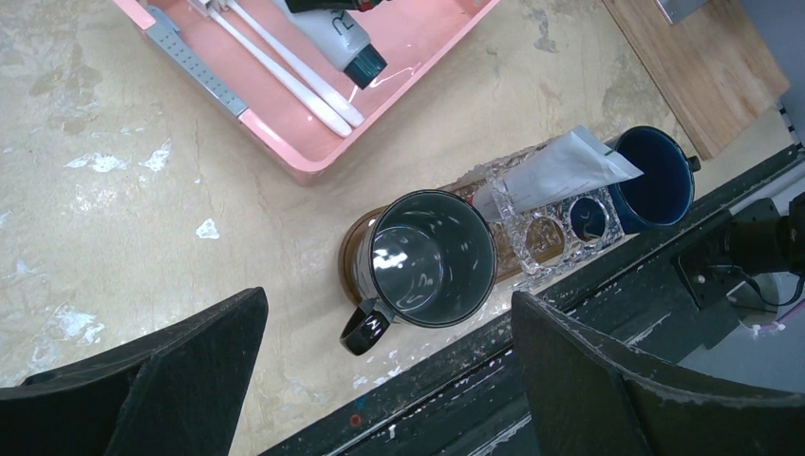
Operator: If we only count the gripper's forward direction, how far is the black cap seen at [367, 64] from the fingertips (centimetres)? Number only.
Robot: 18.5
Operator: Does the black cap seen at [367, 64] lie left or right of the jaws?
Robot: left
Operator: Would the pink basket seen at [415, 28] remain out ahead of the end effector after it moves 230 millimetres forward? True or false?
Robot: true
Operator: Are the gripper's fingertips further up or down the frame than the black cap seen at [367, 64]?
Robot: down
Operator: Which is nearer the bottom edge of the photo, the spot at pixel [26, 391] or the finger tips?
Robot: the spot at pixel [26, 391]
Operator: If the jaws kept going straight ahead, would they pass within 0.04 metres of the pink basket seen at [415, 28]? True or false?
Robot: false
